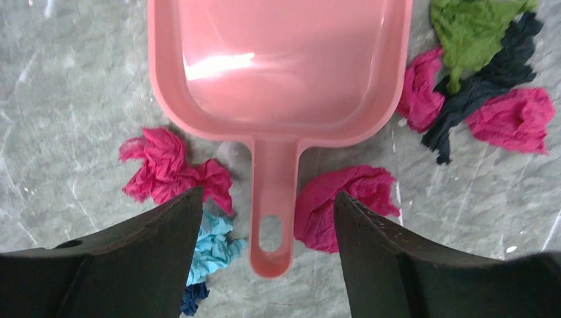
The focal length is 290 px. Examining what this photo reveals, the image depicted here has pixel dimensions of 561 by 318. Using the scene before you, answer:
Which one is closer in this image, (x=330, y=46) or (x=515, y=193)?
(x=330, y=46)

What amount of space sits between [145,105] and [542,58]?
0.258m

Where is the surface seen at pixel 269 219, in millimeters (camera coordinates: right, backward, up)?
(-7, -209, -43)

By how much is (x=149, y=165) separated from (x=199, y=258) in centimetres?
7.2

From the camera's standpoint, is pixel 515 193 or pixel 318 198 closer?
pixel 318 198

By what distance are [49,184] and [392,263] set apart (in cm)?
22.5

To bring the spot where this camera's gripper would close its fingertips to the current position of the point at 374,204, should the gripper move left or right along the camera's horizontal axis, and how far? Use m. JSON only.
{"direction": "right", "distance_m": 0.064}

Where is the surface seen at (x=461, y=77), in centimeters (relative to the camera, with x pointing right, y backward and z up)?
(10.7, -16.7, 4.9)

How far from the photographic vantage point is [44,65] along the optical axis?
0.174m

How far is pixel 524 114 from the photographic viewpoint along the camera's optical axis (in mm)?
159

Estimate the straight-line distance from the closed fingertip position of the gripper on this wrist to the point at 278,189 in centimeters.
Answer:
1.6

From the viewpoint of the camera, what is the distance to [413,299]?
0.061m

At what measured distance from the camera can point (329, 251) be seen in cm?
15.7

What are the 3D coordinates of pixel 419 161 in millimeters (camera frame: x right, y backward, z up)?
(99, -201, -1)

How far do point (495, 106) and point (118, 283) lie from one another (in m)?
0.207

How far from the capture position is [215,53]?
175 millimetres

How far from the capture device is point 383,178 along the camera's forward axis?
0.577 ft

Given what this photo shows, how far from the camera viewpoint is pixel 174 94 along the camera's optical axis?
16.5cm

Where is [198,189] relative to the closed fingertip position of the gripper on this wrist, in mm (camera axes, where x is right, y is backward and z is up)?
(-35, 5, 3)

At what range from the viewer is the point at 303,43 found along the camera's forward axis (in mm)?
175

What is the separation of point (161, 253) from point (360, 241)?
2.74 inches

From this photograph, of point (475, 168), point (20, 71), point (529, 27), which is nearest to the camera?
point (529, 27)

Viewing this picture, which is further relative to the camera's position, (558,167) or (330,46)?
(558,167)

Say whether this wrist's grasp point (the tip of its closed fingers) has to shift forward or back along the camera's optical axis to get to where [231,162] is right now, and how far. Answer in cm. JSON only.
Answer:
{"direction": "forward", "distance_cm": 4.6}

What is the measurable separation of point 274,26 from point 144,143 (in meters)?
0.106

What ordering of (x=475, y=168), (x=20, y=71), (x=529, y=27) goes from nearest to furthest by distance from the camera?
(x=529, y=27) → (x=20, y=71) → (x=475, y=168)

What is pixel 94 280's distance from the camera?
63 millimetres
